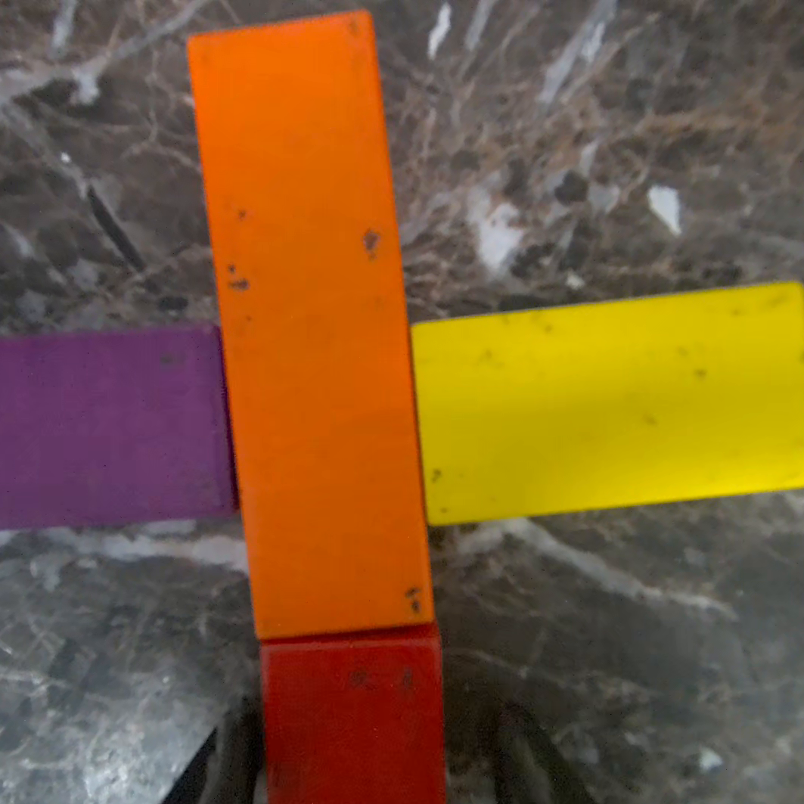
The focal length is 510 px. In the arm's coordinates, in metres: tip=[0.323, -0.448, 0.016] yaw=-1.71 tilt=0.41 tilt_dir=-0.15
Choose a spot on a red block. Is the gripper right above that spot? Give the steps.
Red block: at (356, 770)
Spot straight below the gripper: (366, 728)
Error right in the image ≈ -0.001 m
Error up in the image ≈ 0.002 m
Image right, in the arm's axes = (cos(yaw), sin(yaw)) = (cos(-1.71), sin(-1.71)) = (-0.139, -0.990)
Image up, in the arm's axes = (-sin(yaw), cos(yaw)) = (0.990, -0.139)
Move = error right × image right + error up × image up = -0.001 × (-0.139, -0.990) + 0.002 × (0.990, -0.139) = (0.002, 0.001) m
New position = tip + move = (0.323, -0.448) + (0.002, 0.001) = (0.325, -0.447) m
Length of the move = √(0.002² + 0.001²) = 0.002 m
Lined up (within 0.02 m)? 0.002 < 0.02, so yes
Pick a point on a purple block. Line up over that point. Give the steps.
Purple block: at (46, 428)
Spot straight below the gripper: (366, 728)
Error right in the image ≈ -0.050 m
Error up in the image ≈ 0.054 m
Image right, in the arm's axes = (cos(yaw), sin(yaw)) = (cos(-1.71), sin(-1.71)) = (-0.139, -0.990)
Image up, in the arm's axes = (-sin(yaw), cos(yaw)) = (0.990, -0.139)
Move = error right × image right + error up × image up = -0.050 × (-0.139, -0.990) + 0.054 × (0.990, -0.139) = (0.060, 0.042) m
New position = tip + move = (0.323, -0.448) + (0.060, 0.042) = (0.383, -0.406) m
Length of the move = √(0.060² + 0.042²) = 0.073 m
Lined up before moving (within 0.02 m)? 0.073 ≥ 0.02, so no
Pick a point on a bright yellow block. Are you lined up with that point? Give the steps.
Bright yellow block: at (615, 402)
Spot straight below the gripper: (366, 728)
Error right in the image ≈ 0.038 m
Error up in the image ≈ 0.057 m
Image right, in the arm's axes = (cos(yaw), sin(yaw)) = (cos(-1.71), sin(-1.71)) = (-0.139, -0.990)
Image up, in the arm's axes = (-sin(yaw), cos(yaw)) = (0.990, -0.139)
Move = error right × image right + error up × image up = 0.038 × (-0.139, -0.990) + 0.057 × (0.990, -0.139) = (0.051, -0.046) m
New position = tip + move = (0.323, -0.448) + (0.051, -0.046) = (0.374, -0.494) m
Length of the move = √(0.051² + (-0.046)²) = 0.069 m
Lined up (within 0.02 m)? 0.069 ≥ 0.02, so no
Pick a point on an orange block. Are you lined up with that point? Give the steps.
Orange block: at (312, 315)
Spot straight below the gripper: (366, 728)
Error right in the image ≈ -0.008 m
Error up in the image ≈ 0.070 m
Image right, in the arm's axes = (cos(yaw), sin(yaw)) = (cos(-1.71), sin(-1.71)) = (-0.139, -0.990)
Image up, in the arm's axes = (-sin(yaw), cos(yaw)) = (0.990, -0.139)
Move = error right × image right + error up × image up = -0.008 × (-0.139, -0.990) + 0.070 × (0.990, -0.139) = (0.070, -0.002) m
New position = tip + move = (0.323, -0.448) + (0.070, -0.002) = (0.393, -0.450) m
Length of the move = √(0.070² + (-0.002)²) = 0.070 m
Lined up (within 0.02 m)? 0.070 ≥ 0.02, so no
